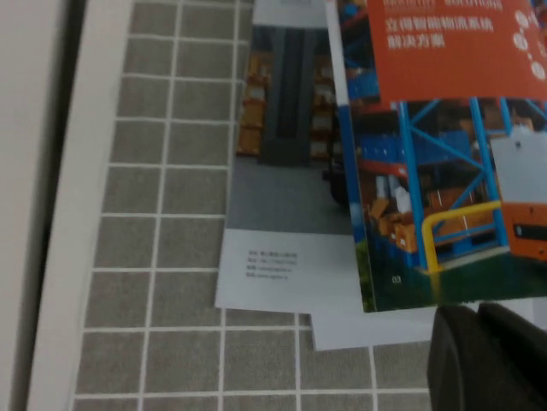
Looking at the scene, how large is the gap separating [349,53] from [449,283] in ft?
0.543

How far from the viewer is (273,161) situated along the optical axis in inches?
15.06

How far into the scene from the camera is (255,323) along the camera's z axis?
1.109 ft

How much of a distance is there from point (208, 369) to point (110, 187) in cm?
14.6

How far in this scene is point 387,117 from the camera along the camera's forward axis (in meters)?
0.331

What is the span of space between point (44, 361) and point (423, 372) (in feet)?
0.781

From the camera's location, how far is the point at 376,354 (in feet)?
1.095

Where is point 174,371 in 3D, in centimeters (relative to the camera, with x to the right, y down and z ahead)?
(-5.9, 10.0, 32.4)

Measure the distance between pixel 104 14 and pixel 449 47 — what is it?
0.278 meters

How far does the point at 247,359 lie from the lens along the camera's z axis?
32.9cm

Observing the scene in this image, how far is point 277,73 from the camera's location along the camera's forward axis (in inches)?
16.37

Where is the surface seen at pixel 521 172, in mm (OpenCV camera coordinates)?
(154, -24, 319)

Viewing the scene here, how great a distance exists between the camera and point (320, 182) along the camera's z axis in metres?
0.375

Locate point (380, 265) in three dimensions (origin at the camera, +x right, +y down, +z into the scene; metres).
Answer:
(0.064, 0.031, 0.300)

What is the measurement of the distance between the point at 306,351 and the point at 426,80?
19.3 centimetres

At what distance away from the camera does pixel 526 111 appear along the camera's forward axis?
0.337 metres

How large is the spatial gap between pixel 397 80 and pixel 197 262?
180 mm

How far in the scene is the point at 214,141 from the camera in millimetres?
391
